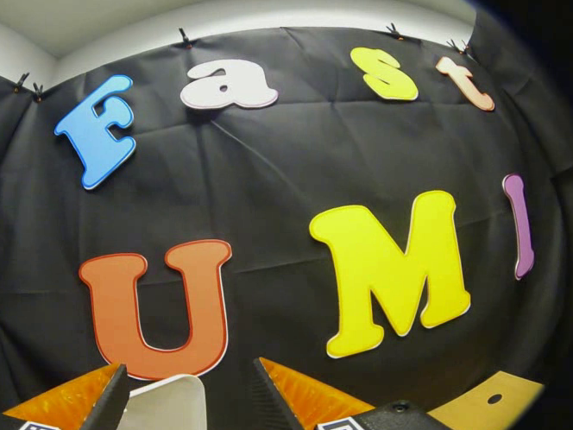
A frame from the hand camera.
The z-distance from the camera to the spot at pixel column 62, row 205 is 45.6 cm.
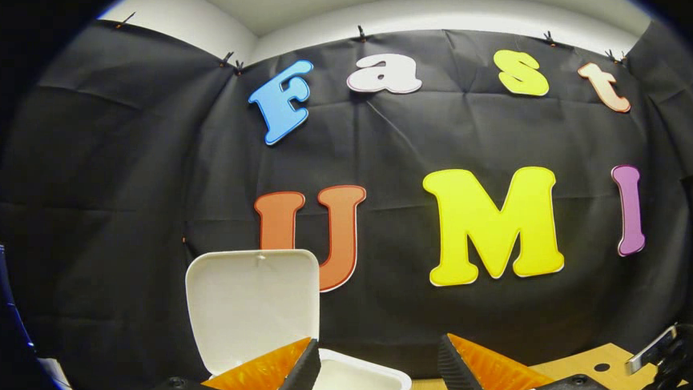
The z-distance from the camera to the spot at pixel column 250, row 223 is 68.6 cm.
